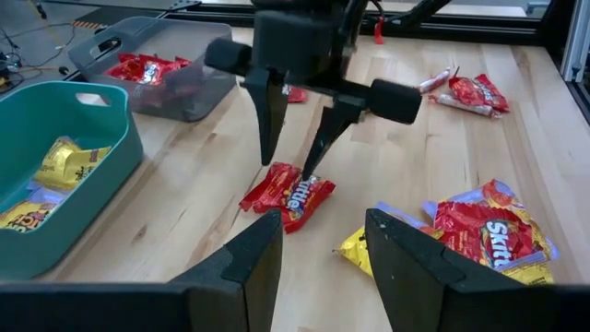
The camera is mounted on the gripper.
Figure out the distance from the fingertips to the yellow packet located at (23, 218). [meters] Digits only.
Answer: 0.326
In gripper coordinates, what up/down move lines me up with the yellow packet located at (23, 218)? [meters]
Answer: down: 0.086
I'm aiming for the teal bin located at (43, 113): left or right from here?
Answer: left
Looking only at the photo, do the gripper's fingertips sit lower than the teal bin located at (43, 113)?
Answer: yes
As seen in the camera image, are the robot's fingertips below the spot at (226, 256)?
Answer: no
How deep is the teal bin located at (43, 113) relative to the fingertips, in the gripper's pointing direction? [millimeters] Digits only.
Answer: 252
